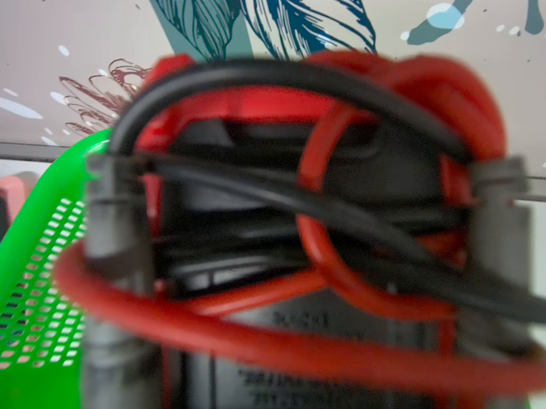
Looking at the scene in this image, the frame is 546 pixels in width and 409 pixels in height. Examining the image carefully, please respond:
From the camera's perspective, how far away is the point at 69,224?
26.5cm

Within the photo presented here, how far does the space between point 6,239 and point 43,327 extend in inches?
2.91

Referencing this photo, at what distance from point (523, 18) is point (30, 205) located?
436 mm

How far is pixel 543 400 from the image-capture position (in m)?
0.193

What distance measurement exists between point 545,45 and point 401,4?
131 mm

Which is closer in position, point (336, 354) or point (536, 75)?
point (336, 354)

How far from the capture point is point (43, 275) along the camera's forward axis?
9.70 inches

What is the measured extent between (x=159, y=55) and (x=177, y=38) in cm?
3.4

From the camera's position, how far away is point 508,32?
0.675 feet

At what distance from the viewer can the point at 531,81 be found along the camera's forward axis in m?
0.228

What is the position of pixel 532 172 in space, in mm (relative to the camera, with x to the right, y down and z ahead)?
(318, -37, 294)

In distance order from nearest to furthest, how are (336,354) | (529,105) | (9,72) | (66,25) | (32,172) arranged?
1. (336,354)
2. (529,105)
3. (66,25)
4. (9,72)
5. (32,172)

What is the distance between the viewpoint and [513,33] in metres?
0.205

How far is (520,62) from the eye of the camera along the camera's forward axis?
8.64 inches

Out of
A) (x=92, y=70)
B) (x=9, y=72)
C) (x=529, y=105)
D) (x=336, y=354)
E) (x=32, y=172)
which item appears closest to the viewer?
(x=336, y=354)

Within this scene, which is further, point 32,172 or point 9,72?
point 32,172

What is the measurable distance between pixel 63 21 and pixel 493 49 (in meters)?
0.419

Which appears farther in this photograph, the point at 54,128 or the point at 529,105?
the point at 54,128

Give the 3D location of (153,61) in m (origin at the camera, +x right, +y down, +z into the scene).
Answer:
(-0.129, -0.146, 0.308)

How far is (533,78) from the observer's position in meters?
0.227

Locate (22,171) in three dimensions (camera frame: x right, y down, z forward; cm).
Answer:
(-35.1, -4.2, 41.2)

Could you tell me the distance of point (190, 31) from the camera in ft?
0.884

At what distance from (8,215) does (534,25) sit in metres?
0.591
